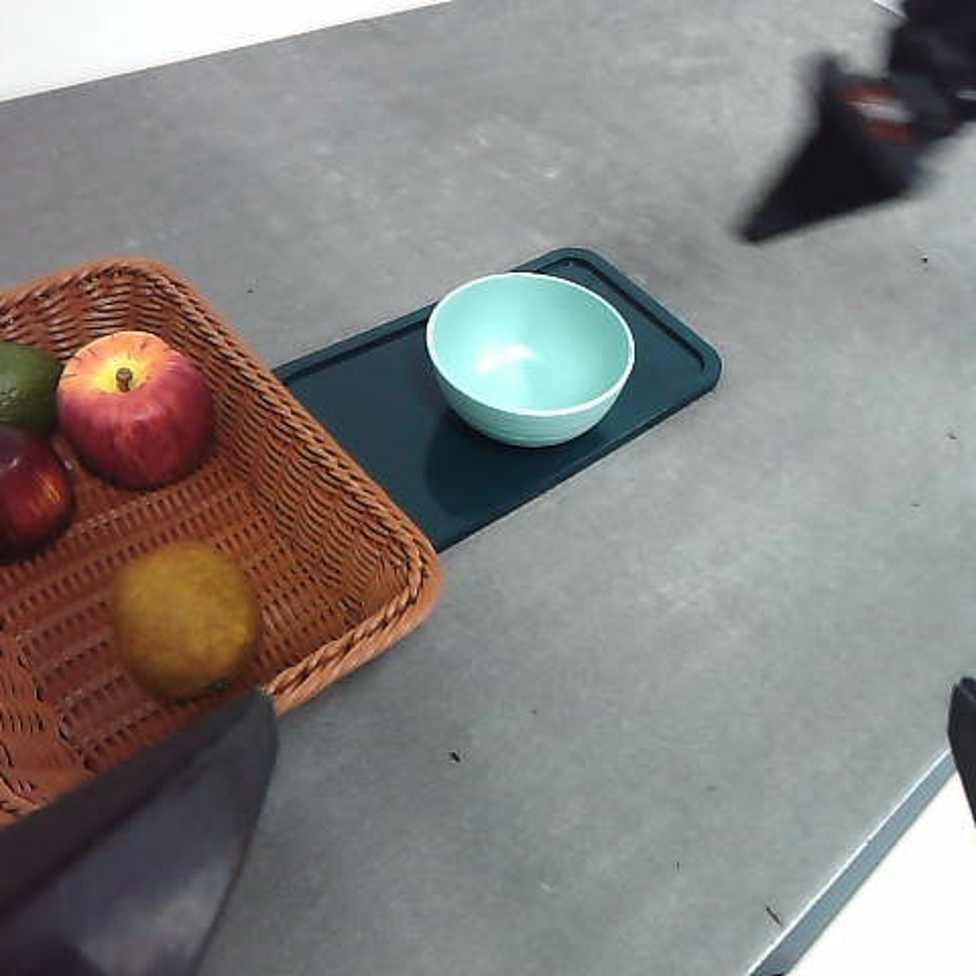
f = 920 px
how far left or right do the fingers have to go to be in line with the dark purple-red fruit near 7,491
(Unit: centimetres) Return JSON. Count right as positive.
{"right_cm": -27.5}
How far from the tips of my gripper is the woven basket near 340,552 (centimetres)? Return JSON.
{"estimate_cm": 35.8}
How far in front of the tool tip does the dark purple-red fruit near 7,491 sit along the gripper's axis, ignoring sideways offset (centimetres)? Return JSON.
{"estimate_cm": 28.4}
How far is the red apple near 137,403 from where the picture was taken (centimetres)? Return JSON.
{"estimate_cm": 43.8}
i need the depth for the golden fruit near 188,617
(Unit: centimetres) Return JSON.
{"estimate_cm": 39.4}
